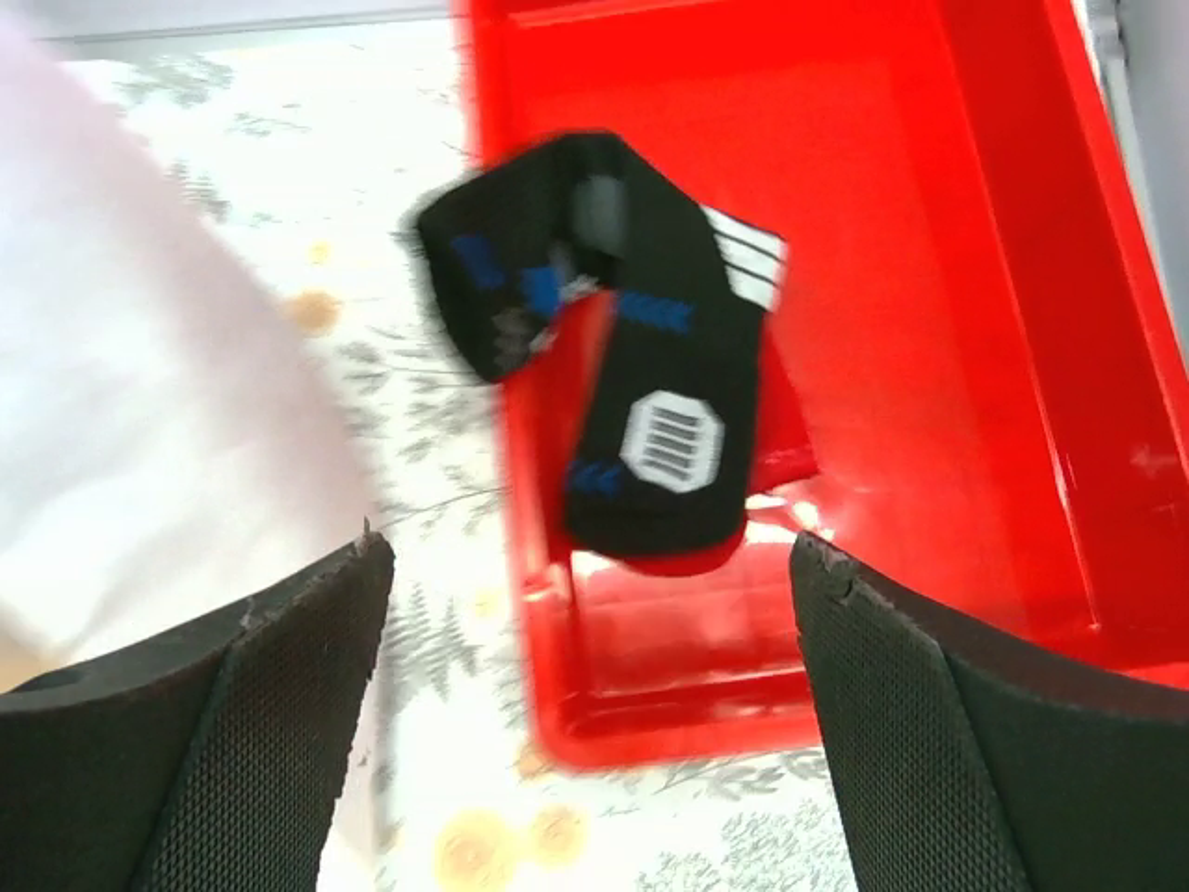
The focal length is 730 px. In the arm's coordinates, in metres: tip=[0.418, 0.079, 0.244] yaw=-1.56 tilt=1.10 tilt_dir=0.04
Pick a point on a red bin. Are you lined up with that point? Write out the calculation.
Red bin: at (929, 281)
Going straight down, the gripper lands at: (621, 594)
Offset right in the image ≈ 0.171 m
Offset up in the image ≈ 0.169 m
Image right, in the arm's axes = (cos(yaw), sin(yaw)) = (cos(-1.56), sin(-1.56)) = (0.011, -1.000)
Image up, in the arm's axes = (-sin(yaw), cos(yaw)) = (1.000, 0.011)
Move = offset right × image right + offset up × image up = 0.171 × (0.011, -1.000) + 0.169 × (1.000, 0.011) = (0.171, -0.169) m
Target = tip + move = (0.418, 0.079) + (0.171, -0.169) = (0.589, -0.090) m
Distance to move = √(0.171² + (-0.169)²) = 0.240 m
Lined up (within 0.02 m)? 0.240 ≥ 0.02, so no
